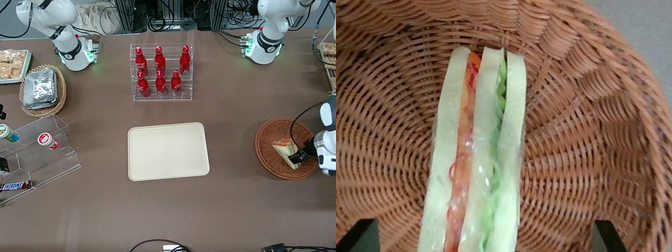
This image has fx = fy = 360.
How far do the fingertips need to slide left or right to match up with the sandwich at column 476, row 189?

8 mm left

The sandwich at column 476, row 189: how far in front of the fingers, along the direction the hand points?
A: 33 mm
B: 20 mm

A

